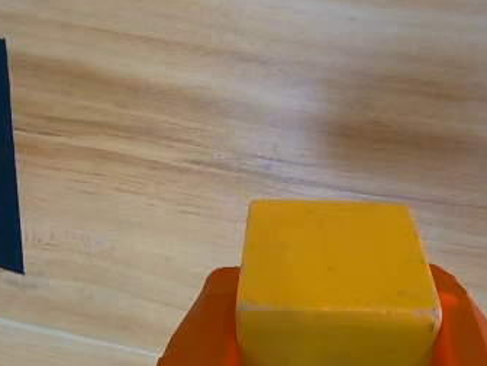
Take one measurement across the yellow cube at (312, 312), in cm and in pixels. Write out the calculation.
Real size ≈ 4.1 cm
Endpoints: (236, 312), (441, 312)
Apparent size = 441 - 236 = 205 px
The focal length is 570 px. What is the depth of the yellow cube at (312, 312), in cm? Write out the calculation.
Depth = focal length · real size / apparent size = 570 · 4.1 / 205 = 11.4 cm
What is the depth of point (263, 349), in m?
0.12
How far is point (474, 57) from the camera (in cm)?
18.9
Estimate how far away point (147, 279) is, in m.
0.25
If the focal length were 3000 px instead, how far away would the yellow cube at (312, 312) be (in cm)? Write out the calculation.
Depth = focal length · real size / apparent size = 3000 · 4.1 / 205 = 60.0 cm
